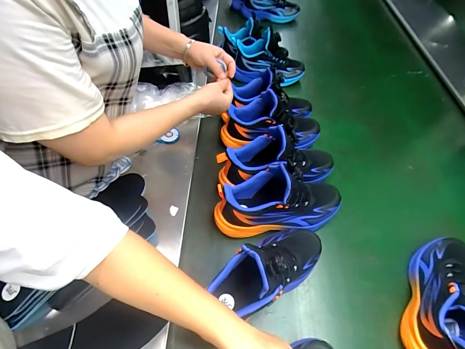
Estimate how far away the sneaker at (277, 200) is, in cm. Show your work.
Edges: (213, 210), (341, 197)
True size across the view ≈ 24.4 cm
Size in pixels = √((341 − 213)² + (210 − 197)²) = 129 px
Focal length ≈ 270 px
Depth = focal length × true size / size in pixels = 270 × 24.4 / 129 = 51.1 cm
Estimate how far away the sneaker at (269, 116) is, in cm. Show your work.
Edges: (220, 129), (319, 130)
True size across the view ≈ 23.2 cm
Size in pixels = √((319 − 220)² + (130 − 129)²) = 99 px
Depth = focal length × true size / size in pixels = 270 × 23.2 / 99 = 63.3 cm
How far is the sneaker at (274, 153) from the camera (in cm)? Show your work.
Edges: (215, 159), (331, 156)
True size across the view ≈ 23.9 cm
Size in pixels = √((331 − 215)² + (159 − 156)²) = 116 px
Depth = focal length × true size / size in pixels = 270 × 23.9 / 116 = 55.6 cm
